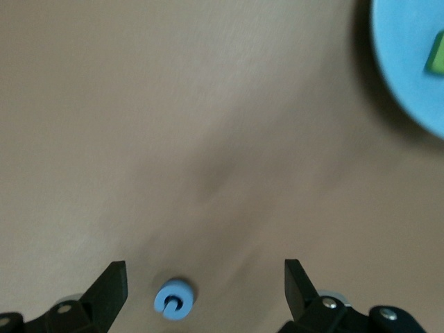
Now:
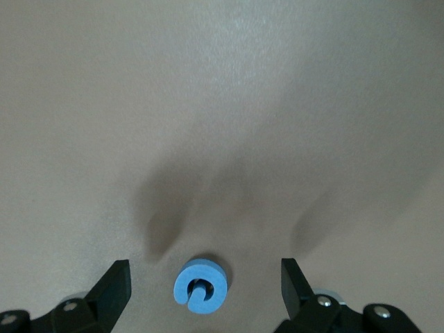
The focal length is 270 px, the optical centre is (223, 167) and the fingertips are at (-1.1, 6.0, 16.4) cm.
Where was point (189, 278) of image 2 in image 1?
[166, 294]
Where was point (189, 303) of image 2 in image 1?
[164, 311]
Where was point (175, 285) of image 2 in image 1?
[155, 298]
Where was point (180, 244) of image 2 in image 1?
[163, 268]
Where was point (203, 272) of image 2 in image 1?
[176, 291]
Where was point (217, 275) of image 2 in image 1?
[186, 293]
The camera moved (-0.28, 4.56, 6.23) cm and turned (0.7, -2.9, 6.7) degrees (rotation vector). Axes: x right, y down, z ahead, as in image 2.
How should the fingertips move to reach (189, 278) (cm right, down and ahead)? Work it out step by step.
In image 1: (166, 294)
Lens distortion: small
Corrected for the turn = (166, 294) rotated by (-0.7, 2.9, -6.7) degrees = (195, 302)
Disparity in y = 302 - 278 = 24 px
Pixels from centre = 302 - 167 = 135 px
Depth = (focal length * move down - pixels from centre * move ahead) / disparity = (270 * 4.56 - 135 * 6.23) / 24 = (1231.2 - 841.05) / 24 = 390.15 / 24 = 16.3 cm
Right of the camera = (x - centre x) * depth / focal length = (189 - 223) * 16.3 / 270 = -2.1 cm
Down from the camera = (y - centre y) * depth / focal length = (278 - 167) * 16.3 / 270 = 6.7 cm
From the fingertips = (right, down, depth) - fingertips = (-2.1, 6.7, 16.3) - (-1.1, 6.0, 16.4) = (-1.0, 0.7, -0.1) cm
Is that point where the fingertips would close? yes
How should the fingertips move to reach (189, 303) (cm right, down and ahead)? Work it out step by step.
In image 1: (164, 311)
Lens distortion: small, but the point shifts too little to triangulate reliably
Estimated depth ≈ 16.0 cm
Right of the camera = (x - centre x) * depth / focal length = (189 - 223) * 16.0 / 270 = -2.0 cm
Down from the camera = (y - centre y) * depth / focal length = (303 - 167) * 16.0 / 270 = 8.1 cm
From the fingertips = (right, down, depth) - fingertips = (-2.0, 8.1, 16.0) - (-1.1, 6.0, 16.4) = (-0.9, 2.1, -0.4) cm
Is that point where the fingertips would close? no
